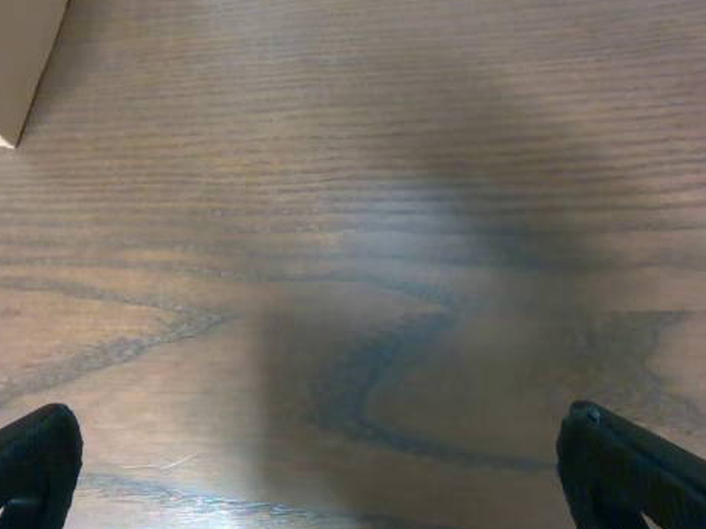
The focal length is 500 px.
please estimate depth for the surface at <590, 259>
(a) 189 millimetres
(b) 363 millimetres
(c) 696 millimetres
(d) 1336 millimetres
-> a
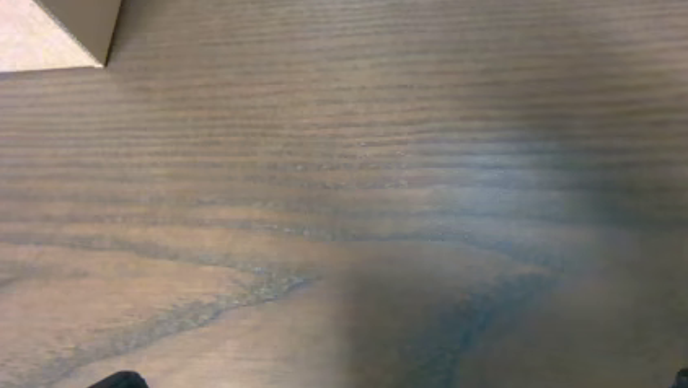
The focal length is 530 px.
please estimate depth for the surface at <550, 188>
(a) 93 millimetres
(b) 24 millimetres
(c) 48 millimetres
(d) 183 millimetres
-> d
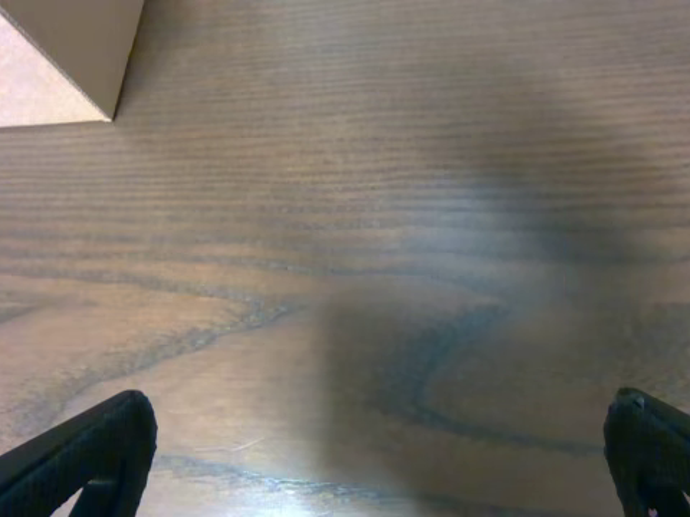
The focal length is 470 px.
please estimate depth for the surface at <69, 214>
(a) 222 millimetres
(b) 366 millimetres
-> a
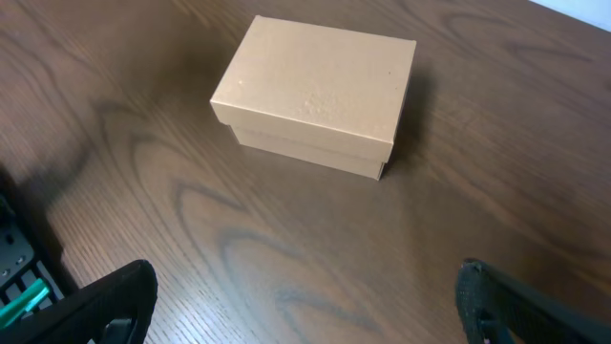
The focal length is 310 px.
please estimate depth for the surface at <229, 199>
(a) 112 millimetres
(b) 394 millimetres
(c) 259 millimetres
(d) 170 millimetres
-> b
